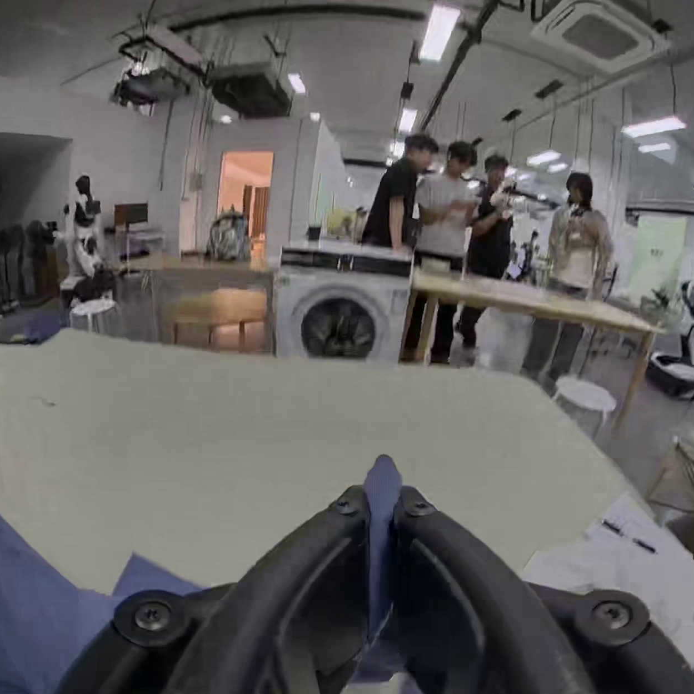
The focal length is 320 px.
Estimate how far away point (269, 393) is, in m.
0.703
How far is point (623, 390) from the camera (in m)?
2.513
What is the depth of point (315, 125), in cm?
504.2
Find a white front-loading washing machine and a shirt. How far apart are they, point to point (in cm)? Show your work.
White front-loading washing machine: at (341, 296), depth ≈ 135.4 cm
Shirt: at (400, 180), depth ≈ 188.6 cm
Difference across the image ≈ 93.3 cm
Depth difference = 188.6 - 135.4 = 53.2 cm
Straight-line distance = sqrt(difference across the image^2 + depth difference^2) = sqrt(93.3^2 + 53.2^2) = 107.4 cm
